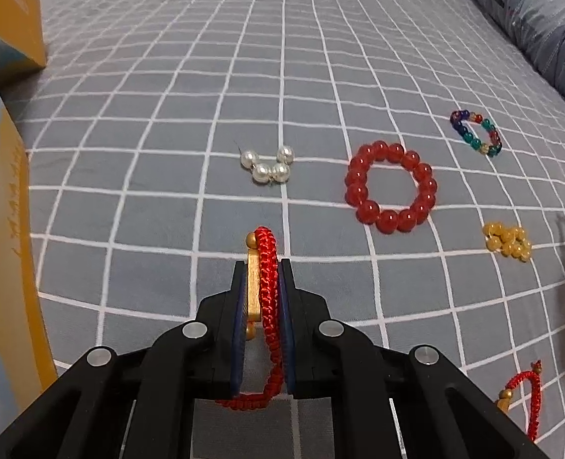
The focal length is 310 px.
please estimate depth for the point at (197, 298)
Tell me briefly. It's 0.151 meters away.
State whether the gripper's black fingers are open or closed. The gripper looks nearly closed, with only a narrow gap between its fingers.
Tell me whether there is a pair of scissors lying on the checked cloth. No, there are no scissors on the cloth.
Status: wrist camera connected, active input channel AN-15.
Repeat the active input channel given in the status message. The active input channel is AN-15.
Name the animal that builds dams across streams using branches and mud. The beaver builds dams from branches and mud.
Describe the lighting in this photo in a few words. Soft, fairly even light.
